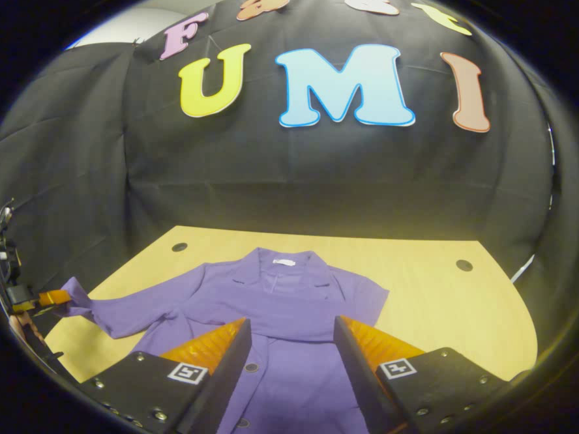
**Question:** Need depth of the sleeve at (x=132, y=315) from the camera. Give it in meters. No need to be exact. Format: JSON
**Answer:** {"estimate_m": 0.30}

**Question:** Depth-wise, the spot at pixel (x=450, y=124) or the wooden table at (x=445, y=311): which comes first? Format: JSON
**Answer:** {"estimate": "wooden table at (x=445, y=311)"}

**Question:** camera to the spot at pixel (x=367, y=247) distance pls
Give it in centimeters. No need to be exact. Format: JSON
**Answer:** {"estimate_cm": 54}

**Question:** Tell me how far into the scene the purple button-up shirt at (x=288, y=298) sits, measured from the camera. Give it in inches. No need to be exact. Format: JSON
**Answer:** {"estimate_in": 15}

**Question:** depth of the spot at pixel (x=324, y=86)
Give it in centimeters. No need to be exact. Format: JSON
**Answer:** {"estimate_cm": 44}

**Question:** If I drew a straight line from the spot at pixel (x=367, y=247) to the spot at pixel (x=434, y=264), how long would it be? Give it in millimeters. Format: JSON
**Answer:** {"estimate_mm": 196}

